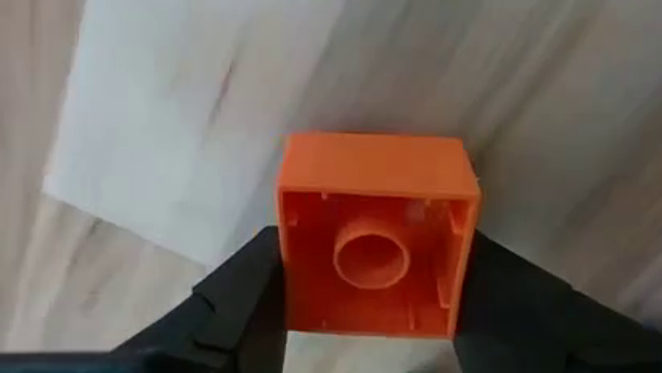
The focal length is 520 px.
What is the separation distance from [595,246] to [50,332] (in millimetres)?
138

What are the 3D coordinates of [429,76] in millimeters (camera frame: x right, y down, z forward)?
(18, -21, 96)

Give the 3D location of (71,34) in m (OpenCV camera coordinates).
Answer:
(-0.050, -0.029, 0.097)

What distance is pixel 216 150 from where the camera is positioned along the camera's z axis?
0.354ft

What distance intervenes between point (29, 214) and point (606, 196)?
128mm

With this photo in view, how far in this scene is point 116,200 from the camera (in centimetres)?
11.6

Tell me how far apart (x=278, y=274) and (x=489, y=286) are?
3.3 cm

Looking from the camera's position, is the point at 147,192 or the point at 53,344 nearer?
the point at 147,192

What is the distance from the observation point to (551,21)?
90 millimetres

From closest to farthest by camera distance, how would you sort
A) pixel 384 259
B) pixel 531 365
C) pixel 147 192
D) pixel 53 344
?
1. pixel 531 365
2. pixel 384 259
3. pixel 147 192
4. pixel 53 344

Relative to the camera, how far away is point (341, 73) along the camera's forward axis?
0.098m

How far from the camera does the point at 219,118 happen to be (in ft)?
0.342

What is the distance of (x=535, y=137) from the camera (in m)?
0.101

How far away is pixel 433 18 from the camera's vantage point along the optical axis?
0.299ft

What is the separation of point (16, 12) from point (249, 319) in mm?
77

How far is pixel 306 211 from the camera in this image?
0.286 feet

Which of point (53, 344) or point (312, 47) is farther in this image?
point (53, 344)
